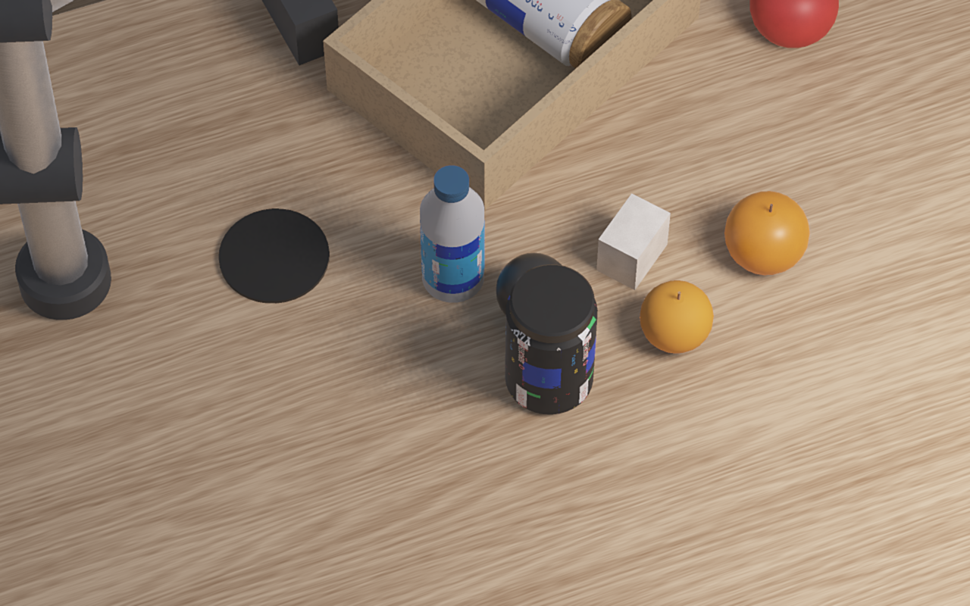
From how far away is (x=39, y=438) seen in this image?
7.895ft

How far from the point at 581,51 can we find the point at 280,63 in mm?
289

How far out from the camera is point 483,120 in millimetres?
2581

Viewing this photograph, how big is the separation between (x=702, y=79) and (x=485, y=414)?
1.359 ft

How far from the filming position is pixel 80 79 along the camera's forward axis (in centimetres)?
260.9

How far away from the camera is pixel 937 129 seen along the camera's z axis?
2579 millimetres

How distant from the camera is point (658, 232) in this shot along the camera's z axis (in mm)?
2466

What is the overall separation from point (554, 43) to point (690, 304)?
30.9cm

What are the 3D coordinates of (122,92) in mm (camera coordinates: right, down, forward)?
(-338, -196, 2602)

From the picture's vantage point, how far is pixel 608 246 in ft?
8.052

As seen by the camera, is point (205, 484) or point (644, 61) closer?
point (205, 484)

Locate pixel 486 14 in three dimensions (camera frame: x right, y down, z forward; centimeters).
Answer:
(0.2, -27.4, 264.6)

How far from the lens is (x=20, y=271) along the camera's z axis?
8.055 feet

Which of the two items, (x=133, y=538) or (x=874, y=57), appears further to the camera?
(x=874, y=57)

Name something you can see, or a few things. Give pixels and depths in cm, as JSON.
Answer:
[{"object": "coaster", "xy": [273, 255], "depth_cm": 250.1}, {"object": "bottle", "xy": [452, 237], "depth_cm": 238.9}]

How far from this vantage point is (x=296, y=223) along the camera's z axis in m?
2.519

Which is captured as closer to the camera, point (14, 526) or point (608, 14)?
point (14, 526)

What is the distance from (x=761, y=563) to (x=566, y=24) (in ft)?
1.780
